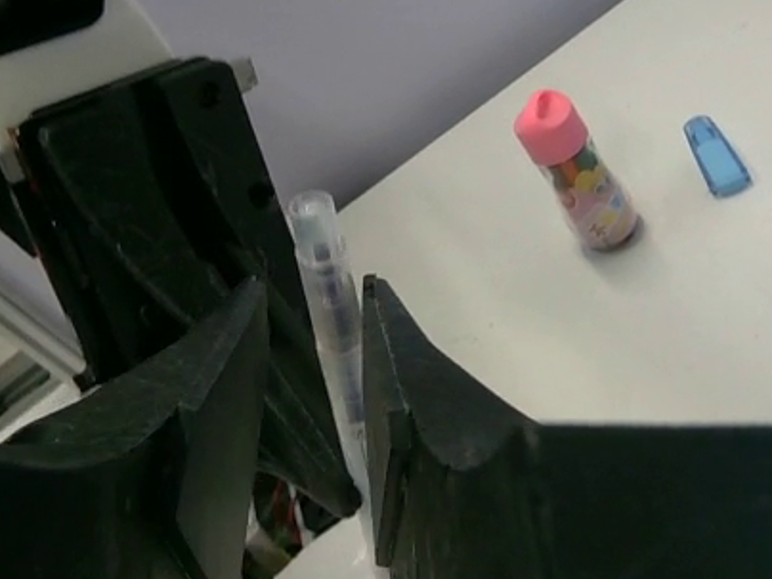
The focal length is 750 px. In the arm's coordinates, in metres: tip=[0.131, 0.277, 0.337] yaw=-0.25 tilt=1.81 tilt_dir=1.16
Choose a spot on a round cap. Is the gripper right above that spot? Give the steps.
Round cap: at (551, 128)
Spot straight below the gripper: below the picture
Offset right in the picture: about 0.044 m
Offset up in the picture: about 0.315 m
Picture right, in the arm's axes = (cos(yaw), sin(yaw)) = (cos(-0.25), sin(-0.25)) = (0.969, -0.247)
Picture up, in the arm's axes = (-sin(yaw), cos(yaw)) = (0.247, 0.969)
Move = offset right * picture right + offset up * picture up = 0.044 * (0.969, -0.247) + 0.315 * (0.247, 0.969) = (0.120, 0.294) m
Target = tip + move = (0.131, 0.277) + (0.120, 0.294) = (0.251, 0.571) m
Distance to move = sqrt(0.120^2 + 0.294^2) = 0.318 m
Lined up (within 0.02 m)? 0.318 >= 0.02, so no
